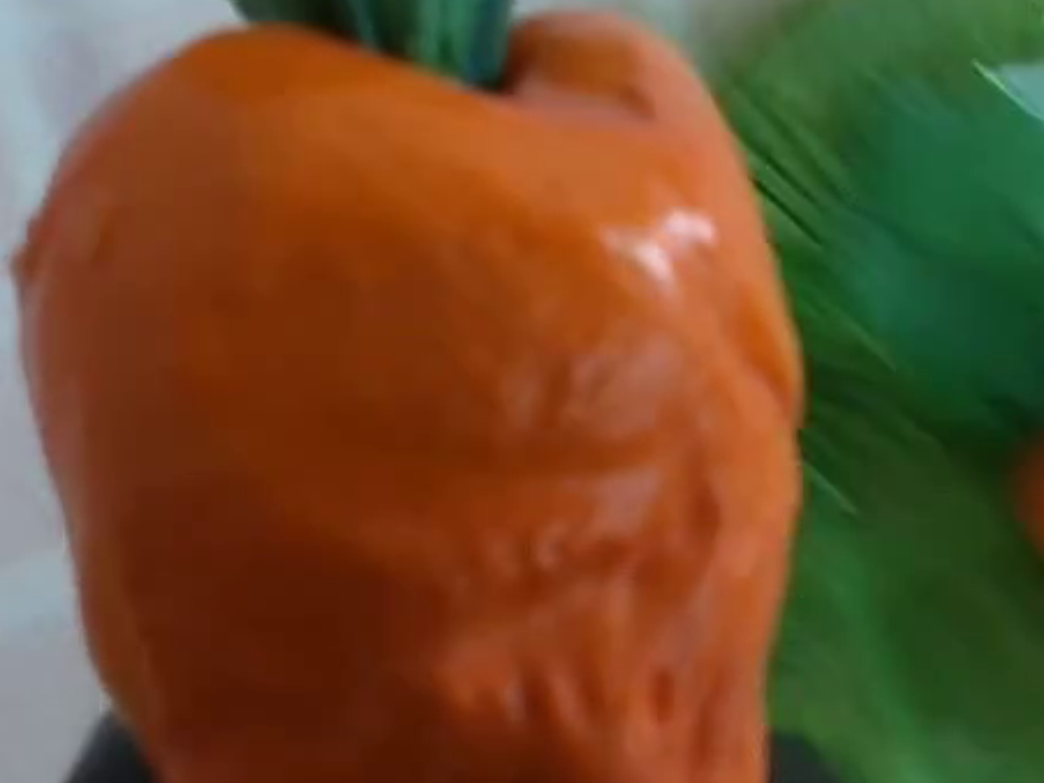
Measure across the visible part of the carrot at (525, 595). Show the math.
Actual span ≈ 3.0 cm
Edge pixels: (81, 613), (784, 585)
Span in pixels = √((784 - 81)² + (613 - 585)²) = 704 px
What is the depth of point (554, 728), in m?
0.08
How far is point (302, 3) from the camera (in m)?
0.10
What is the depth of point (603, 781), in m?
0.08
